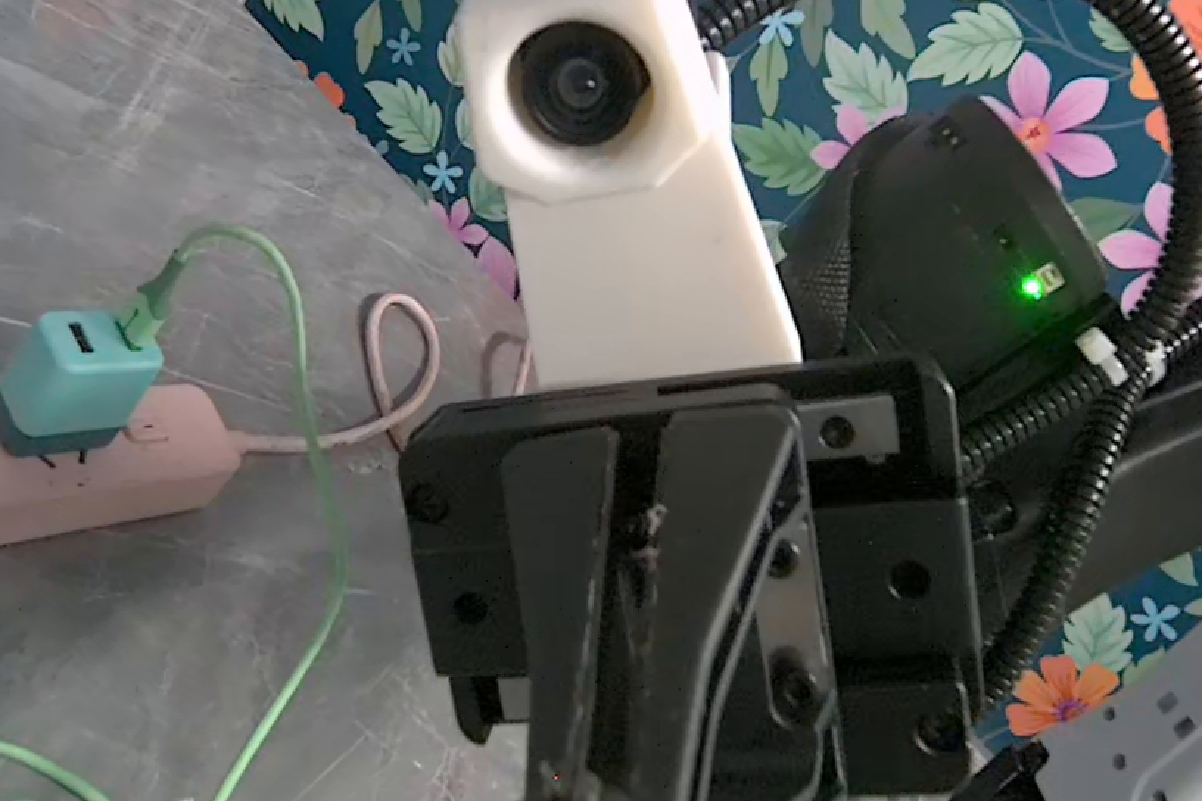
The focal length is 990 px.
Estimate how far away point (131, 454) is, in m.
0.375
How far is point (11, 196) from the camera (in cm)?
47.5
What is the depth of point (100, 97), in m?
0.581
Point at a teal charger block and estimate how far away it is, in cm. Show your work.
Pixel: (61, 402)
Endpoints: (16, 353), (123, 426)
Size in pixels = sqrt((123 - 16)^2 + (426 - 353)^2) = 130 px
Actual size: about 4.2 cm
Distance from the camera = focal length * actual size / size in pixels = 990 * 4.2 / 130 = 32.0 cm
